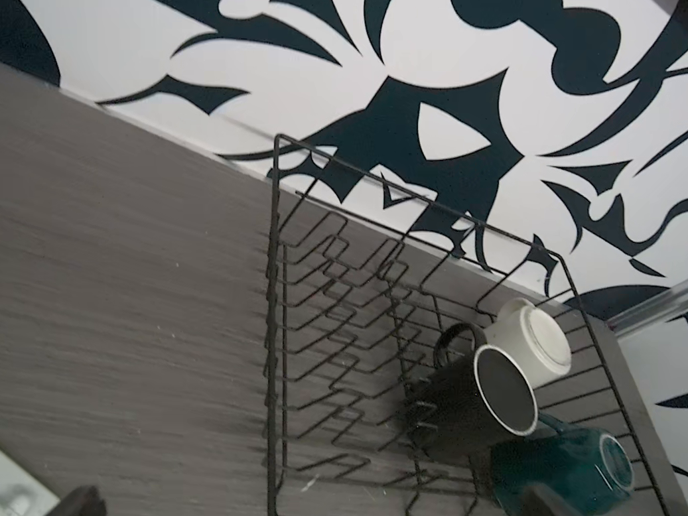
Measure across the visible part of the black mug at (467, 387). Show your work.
Physical size ≈ 11.4 cm
Edges: (408, 409), (520, 369)
Size in the image = sqrt((520 - 408)^2 + (409 - 369)^2) = 119 px
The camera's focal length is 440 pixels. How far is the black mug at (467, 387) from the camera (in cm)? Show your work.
Distance from the camera = focal length * physical size / size in the image = 440 * 11.4 / 119 = 42.2 cm
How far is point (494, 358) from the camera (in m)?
0.426
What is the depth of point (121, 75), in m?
0.510
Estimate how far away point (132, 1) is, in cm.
45.2
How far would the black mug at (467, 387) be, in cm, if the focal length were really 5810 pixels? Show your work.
Distance from the camera = focal length * physical size / size in the image = 5810 * 11.4 / 119 = 556.6 cm
